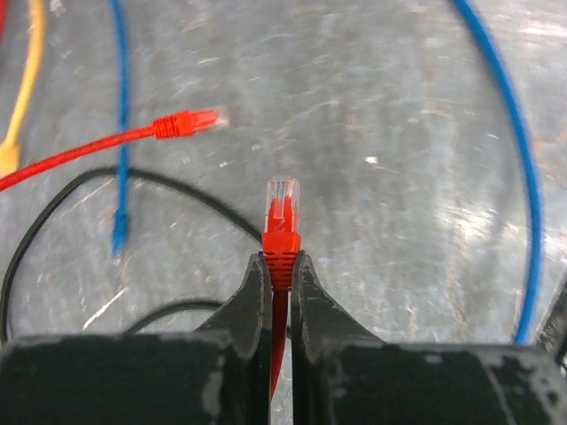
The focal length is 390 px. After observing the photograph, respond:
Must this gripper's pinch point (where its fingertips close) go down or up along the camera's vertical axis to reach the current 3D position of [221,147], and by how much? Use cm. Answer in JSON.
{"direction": "up", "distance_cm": 6.2}

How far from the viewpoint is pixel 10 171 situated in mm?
295

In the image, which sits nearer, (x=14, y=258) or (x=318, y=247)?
(x=318, y=247)

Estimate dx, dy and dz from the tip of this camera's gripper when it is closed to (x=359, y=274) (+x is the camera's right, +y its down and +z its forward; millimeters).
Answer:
(50, 22, 104)

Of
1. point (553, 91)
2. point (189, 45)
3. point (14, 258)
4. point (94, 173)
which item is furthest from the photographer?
point (14, 258)

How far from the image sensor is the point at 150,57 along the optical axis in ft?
0.821

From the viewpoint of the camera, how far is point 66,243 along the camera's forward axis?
316 millimetres

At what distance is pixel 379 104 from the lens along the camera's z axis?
22.1 cm

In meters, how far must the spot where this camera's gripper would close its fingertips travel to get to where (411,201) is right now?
0.115

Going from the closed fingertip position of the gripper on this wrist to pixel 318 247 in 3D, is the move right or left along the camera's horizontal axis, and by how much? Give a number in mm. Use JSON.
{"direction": "right", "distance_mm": 23}

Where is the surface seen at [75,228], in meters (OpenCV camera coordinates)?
(-0.166, 0.013, 0.309)

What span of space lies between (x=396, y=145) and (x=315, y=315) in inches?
6.42

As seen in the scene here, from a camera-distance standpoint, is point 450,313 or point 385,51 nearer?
point 385,51

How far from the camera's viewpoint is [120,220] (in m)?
0.282

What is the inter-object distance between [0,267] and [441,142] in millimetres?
379

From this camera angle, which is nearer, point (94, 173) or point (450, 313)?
point (450, 313)

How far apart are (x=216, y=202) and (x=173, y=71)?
89mm

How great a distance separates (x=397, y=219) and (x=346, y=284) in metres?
0.057

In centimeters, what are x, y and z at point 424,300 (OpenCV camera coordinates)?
(9.2, 5.7, 24.6)

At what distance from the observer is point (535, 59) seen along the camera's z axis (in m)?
0.193

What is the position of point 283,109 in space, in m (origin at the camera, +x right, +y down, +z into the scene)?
(0.000, -0.063, 0.237)

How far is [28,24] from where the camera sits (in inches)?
10.53

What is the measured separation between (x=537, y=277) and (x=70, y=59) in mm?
329

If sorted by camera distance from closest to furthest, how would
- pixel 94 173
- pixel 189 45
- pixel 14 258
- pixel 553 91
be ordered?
pixel 553 91 → pixel 189 45 → pixel 94 173 → pixel 14 258

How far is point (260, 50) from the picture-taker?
23.0 centimetres

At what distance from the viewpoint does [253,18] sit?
0.741 ft

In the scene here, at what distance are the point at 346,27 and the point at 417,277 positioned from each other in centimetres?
15.7
